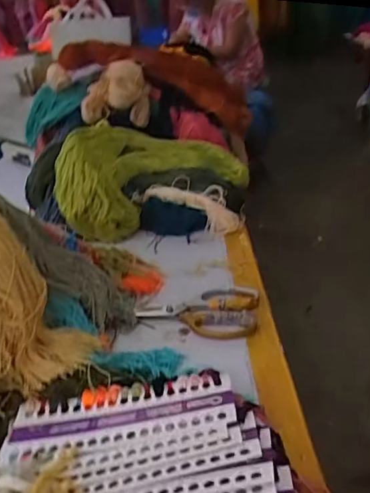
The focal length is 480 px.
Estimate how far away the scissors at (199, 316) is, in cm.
70.6
